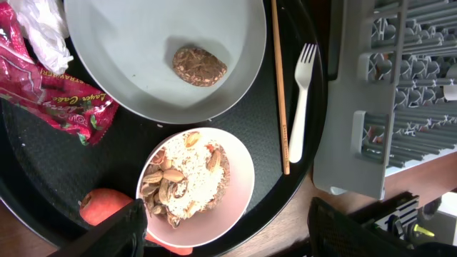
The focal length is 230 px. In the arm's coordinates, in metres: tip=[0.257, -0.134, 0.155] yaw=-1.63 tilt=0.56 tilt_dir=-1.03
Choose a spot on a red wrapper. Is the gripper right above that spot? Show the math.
Red wrapper: pixel (73, 106)
Where the gripper would land: (162, 145)
Offset right in the picture ≈ -0.067 m
Offset up in the picture ≈ 0.036 m
Picture right, in the arm's axes = (cos(yaw), sin(yaw)) = (cos(-1.63), sin(-1.63)) = (-0.059, -0.998)
Picture up, in the arm's axes = (-sin(yaw), cos(yaw)) = (0.998, -0.059)
Move = offset right × picture right + offset up × picture up = -0.067 × (-0.059, -0.998) + 0.036 × (0.998, -0.059) = (0.040, 0.065) m
Goal = tip + move = (0.257, -0.134) + (0.040, 0.065) = (0.297, -0.069) m
Length of the move = √(0.040² + 0.065²) = 0.076 m
Lined up (within 0.02 m)? 0.076 ≥ 0.02, so no
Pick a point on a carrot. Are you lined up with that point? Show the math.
Carrot: pixel (103, 200)
Where the gripper would land: (162, 145)
Offset right in the picture ≈ -0.051 m
Offset up in the picture ≈ -0.045 m
Picture right, in the arm's axes = (cos(yaw), sin(yaw)) = (cos(-1.63), sin(-1.63)) = (-0.059, -0.998)
Picture up, in the arm's axes = (-sin(yaw), cos(yaw)) = (0.998, -0.059)
Move = offset right × picture right + offset up × picture up = -0.051 × (-0.059, -0.998) + (-0.045) × (0.998, -0.059) = (-0.042, 0.054) m
Goal = tip + move = (0.257, -0.134) + (-0.042, 0.054) = (0.215, -0.080) m
Length of the move = √((-0.042)² + 0.054²) = 0.068 m
Lined up (within 0.02 m)? 0.068 ≥ 0.02, so no
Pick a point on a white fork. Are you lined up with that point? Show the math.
White fork: pixel (303, 68)
Where the gripper would land: (162, 145)
Offset right in the picture ≈ 0.193 m
Offset up in the picture ≈ 0.080 m
Picture right, in the arm's axes = (cos(yaw), sin(yaw)) = (cos(-1.63), sin(-1.63)) = (-0.059, -0.998)
Picture up, in the arm's axes = (-sin(yaw), cos(yaw)) = (0.998, -0.059)
Move = offset right × picture right + offset up × picture up = 0.193 × (-0.059, -0.998) + 0.080 × (0.998, -0.059) = (0.068, -0.197) m
Goal = tip + move = (0.257, -0.134) + (0.068, -0.197) = (0.325, -0.331) m
Length of the move = √(0.068² + (-0.197)²) = 0.208 m
Lined up (within 0.02 m)? 0.208 ≥ 0.02, so no
